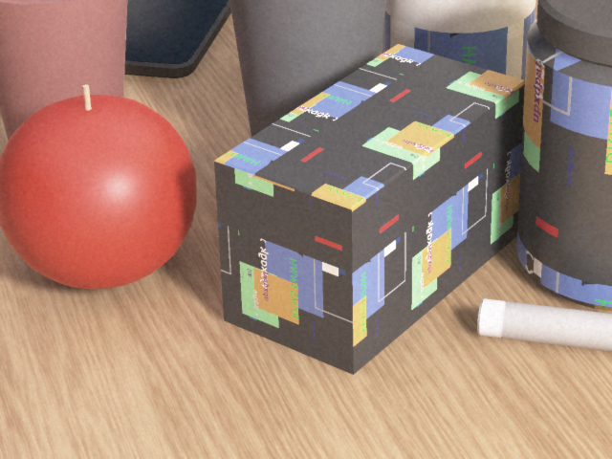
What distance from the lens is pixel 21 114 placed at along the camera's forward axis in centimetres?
76.0

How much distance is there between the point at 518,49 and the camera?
0.792 metres

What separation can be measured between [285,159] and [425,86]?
0.082m

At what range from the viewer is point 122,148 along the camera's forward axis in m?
0.658

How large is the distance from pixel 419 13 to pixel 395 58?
0.076 metres

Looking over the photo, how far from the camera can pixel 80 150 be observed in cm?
65.5

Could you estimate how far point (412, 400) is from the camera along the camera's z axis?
62.9 centimetres

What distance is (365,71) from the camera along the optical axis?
698 mm

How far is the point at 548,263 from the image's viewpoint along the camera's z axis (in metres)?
0.675

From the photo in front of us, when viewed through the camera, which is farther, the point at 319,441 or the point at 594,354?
the point at 594,354

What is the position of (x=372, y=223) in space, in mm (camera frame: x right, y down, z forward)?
(25, -2, 619)

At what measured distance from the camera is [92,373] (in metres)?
0.648

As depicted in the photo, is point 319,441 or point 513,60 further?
point 513,60

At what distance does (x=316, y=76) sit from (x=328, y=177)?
0.388ft

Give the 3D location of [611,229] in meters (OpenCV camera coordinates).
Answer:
(0.119, 0.000, 0.650)

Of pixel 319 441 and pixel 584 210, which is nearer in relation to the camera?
pixel 319 441

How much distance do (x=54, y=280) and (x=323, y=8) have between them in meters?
0.162
